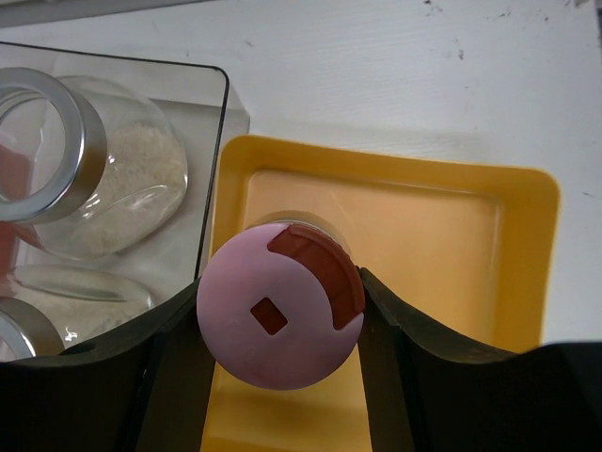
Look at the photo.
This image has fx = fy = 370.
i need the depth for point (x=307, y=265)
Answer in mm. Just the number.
105
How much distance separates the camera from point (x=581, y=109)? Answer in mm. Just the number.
253
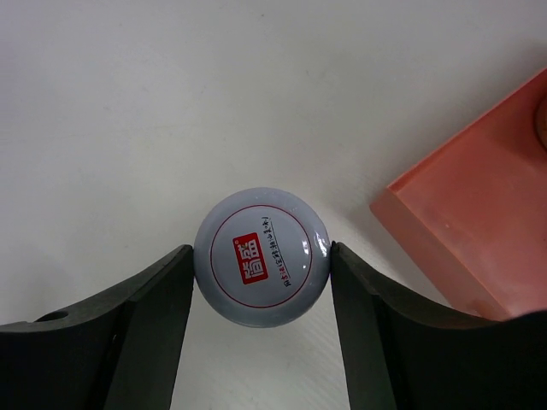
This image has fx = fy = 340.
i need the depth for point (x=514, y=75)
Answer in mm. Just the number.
247
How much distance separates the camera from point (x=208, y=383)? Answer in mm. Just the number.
234
